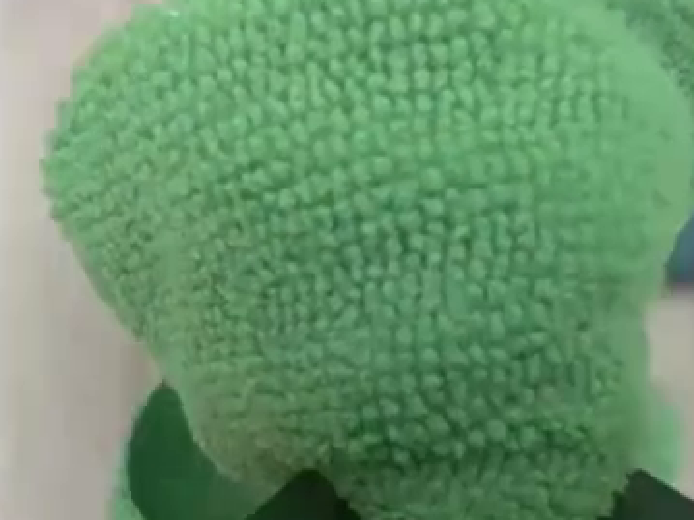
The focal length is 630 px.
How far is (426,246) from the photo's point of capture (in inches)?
2.52

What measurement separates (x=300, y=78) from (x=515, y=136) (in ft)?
0.077

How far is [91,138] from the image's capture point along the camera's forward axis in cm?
7.7

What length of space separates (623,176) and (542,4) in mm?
20

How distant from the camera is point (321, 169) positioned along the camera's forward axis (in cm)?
6.6

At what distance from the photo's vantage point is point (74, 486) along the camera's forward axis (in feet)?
0.546

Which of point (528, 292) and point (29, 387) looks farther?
point (29, 387)

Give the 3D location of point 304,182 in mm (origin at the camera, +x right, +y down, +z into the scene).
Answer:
(-4, -8, 67)

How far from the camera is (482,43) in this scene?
6.5cm

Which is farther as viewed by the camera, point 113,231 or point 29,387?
point 29,387

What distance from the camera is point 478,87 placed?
0.065 metres

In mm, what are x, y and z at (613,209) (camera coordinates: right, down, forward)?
(28, -5, 64)

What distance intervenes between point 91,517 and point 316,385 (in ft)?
0.423

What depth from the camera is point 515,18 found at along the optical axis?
65mm

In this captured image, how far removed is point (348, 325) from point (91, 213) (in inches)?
1.43

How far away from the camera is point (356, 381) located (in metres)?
0.067

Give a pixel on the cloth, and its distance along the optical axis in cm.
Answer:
(418, 503), 6.5 cm

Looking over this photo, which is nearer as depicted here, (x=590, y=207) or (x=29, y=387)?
(x=590, y=207)
